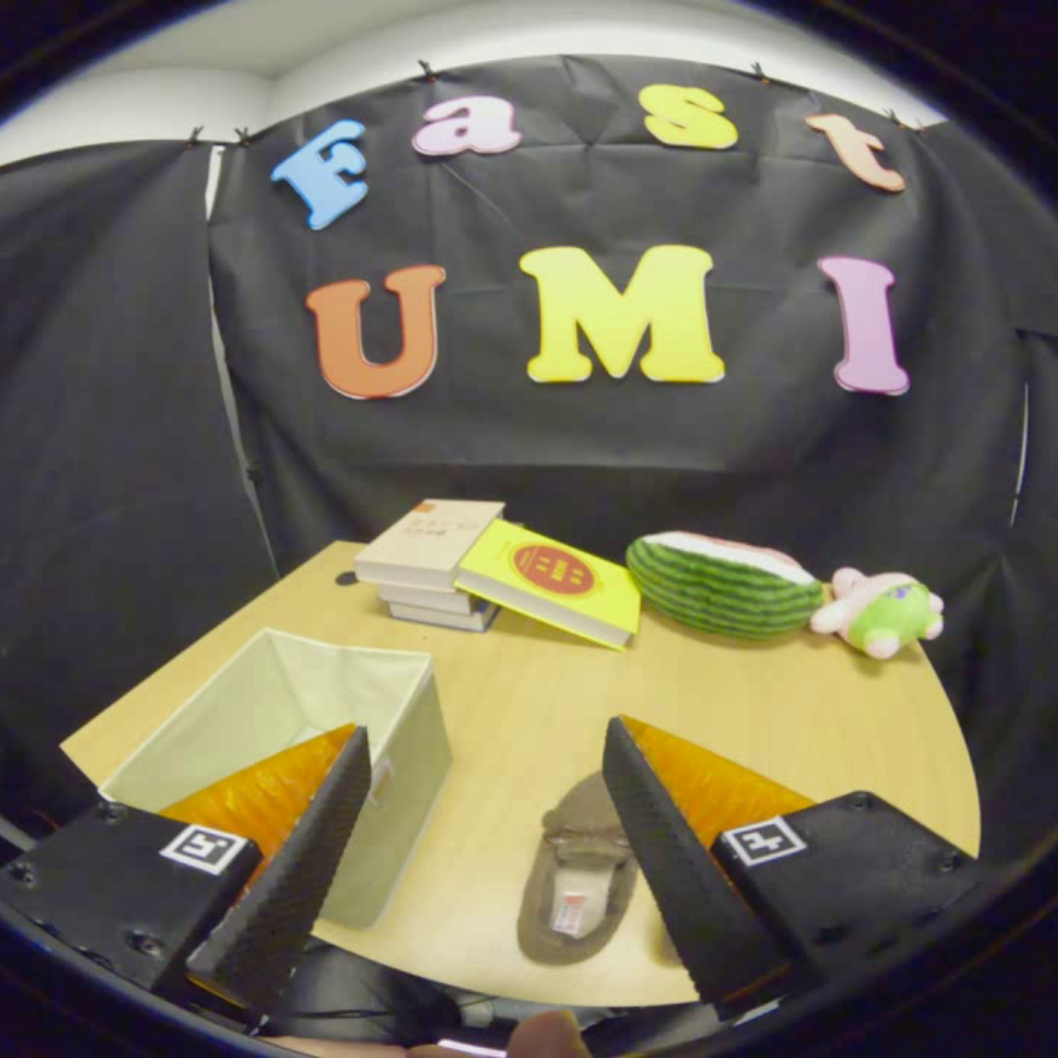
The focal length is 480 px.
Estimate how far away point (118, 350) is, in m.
0.79
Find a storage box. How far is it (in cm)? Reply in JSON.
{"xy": [291, 719], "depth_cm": 48.2}
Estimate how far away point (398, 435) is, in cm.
100.2
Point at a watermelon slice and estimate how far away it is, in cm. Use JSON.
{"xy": [723, 585], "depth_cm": 58.9}
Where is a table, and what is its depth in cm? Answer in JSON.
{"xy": [554, 707], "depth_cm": 54.2}
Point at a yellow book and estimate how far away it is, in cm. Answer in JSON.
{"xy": [554, 579], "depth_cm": 69.8}
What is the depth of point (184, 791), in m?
0.33
